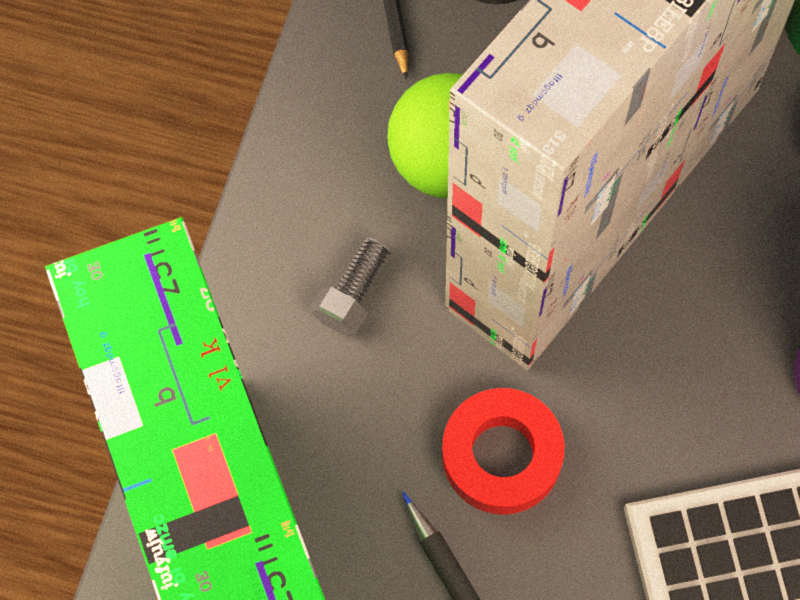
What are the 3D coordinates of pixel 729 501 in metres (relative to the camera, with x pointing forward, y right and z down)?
(0.833, 0.165, 0.101)

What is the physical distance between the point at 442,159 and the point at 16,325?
0.88 m

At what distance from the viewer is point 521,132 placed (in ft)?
2.09

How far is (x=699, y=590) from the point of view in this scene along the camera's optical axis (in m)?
0.82

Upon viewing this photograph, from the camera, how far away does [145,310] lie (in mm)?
651

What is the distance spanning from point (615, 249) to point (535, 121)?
0.773 ft

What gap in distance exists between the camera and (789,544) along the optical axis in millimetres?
825

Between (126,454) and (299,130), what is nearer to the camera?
(126,454)

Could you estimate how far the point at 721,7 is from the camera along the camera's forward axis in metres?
0.69

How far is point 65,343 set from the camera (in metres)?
1.63

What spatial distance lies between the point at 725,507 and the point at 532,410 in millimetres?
108

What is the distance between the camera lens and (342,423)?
86.8 centimetres

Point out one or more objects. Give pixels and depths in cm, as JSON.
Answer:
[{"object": "bolt", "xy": [350, 290], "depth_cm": 87.1}, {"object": "box", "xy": [584, 146], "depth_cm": 63.5}]

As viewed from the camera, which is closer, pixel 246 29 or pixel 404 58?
pixel 404 58

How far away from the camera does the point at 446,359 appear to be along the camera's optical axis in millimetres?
878

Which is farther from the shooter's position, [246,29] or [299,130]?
[246,29]

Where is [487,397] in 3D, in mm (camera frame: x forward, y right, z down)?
(851, 45, 50)

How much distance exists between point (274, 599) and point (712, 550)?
29.3 centimetres
